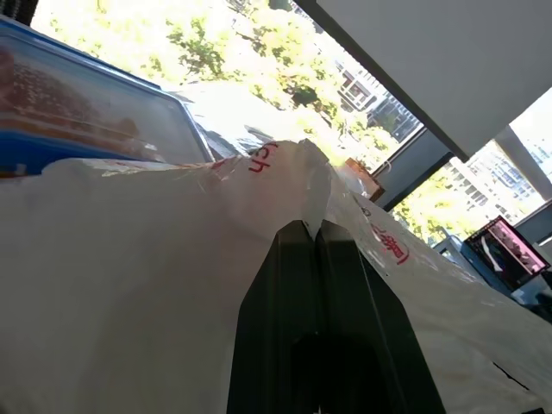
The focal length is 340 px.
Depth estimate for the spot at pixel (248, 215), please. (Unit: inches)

4.4 in

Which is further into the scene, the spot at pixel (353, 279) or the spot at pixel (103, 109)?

the spot at pixel (103, 109)

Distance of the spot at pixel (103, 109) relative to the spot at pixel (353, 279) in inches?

12.0 in

